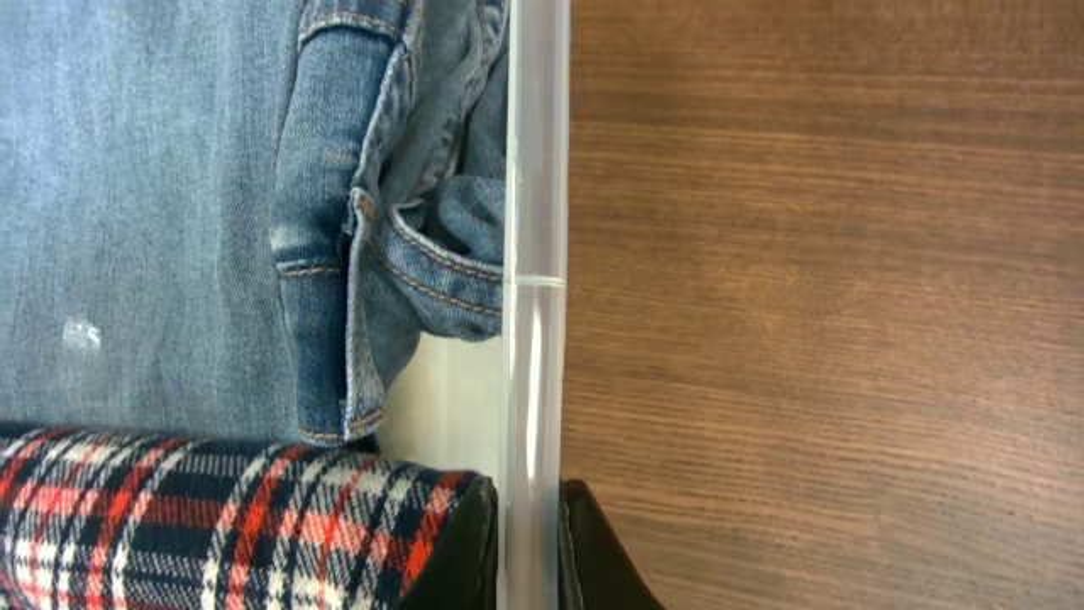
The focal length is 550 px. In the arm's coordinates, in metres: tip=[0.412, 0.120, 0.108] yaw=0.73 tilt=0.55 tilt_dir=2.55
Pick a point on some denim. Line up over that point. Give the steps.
Denim: at (193, 282)
Where the gripper would land: (584, 424)
Gap right in the picture: about -0.100 m
Gap up in the picture: about 0.044 m
Picture right, in the arm's axes = (cos(yaw), sin(yaw)) = (cos(0.73), sin(0.73)) = (0.745, 0.667)
Picture up, in the arm's axes = (-sin(yaw), cos(yaw)) = (-0.667, 0.745)
Move = gap right * picture right + gap up * picture up = -0.100 * (0.745, 0.667) + 0.044 * (-0.667, 0.745) = (-0.104, -0.034) m
Target = tip + move = (0.412, 0.120) + (-0.104, -0.034) = (0.308, 0.086) m
Length of the move = sqrt((-0.104)^2 + (-0.034)^2) = 0.109 m
Lined up before moving (within 0.02 m)? 0.109 >= 0.02, so no
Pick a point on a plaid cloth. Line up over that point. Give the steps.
Plaid cloth: at (156, 524)
Where the gripper would land: (584, 424)
Gap right in the picture: about -0.085 m
Gap up in the picture: about -0.013 m
Picture right, in the arm's axes = (cos(yaw), sin(yaw)) = (cos(0.73), sin(0.73)) = (0.745, 0.667)
Picture up, in the arm's axes = (-sin(yaw), cos(yaw)) = (-0.667, 0.745)
Move = gap right * picture right + gap up * picture up = -0.085 * (0.745, 0.667) + (-0.013) * (-0.667, 0.745) = (-0.055, -0.066) m
Target = tip + move = (0.412, 0.120) + (-0.055, -0.066) = (0.357, 0.054) m
Length of the move = sqrt((-0.055)^2 + (-0.066)^2) = 0.086 m
Lined up before moving (within 0.02 m)? 0.086 >= 0.02, so no
